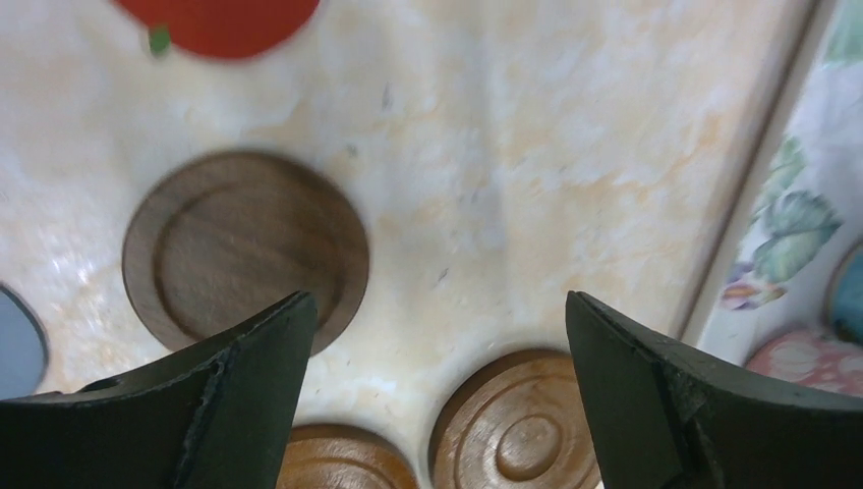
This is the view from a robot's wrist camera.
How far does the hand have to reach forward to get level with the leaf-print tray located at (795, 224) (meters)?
about 0.096m
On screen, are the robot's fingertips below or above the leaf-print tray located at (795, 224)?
below
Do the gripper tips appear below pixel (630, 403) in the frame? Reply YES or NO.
NO
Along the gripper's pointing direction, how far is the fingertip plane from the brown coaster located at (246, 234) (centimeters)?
about 3.0cm
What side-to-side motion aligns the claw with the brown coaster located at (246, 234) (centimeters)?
left 7.4cm
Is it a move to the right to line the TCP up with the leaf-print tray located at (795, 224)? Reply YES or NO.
YES
